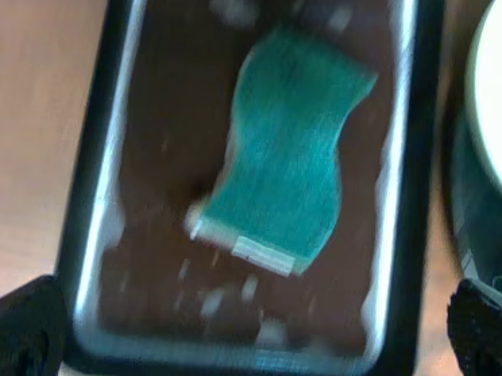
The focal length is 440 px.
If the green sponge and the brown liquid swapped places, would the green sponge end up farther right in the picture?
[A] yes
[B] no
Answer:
B
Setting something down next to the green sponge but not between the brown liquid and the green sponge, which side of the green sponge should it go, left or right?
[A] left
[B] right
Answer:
B
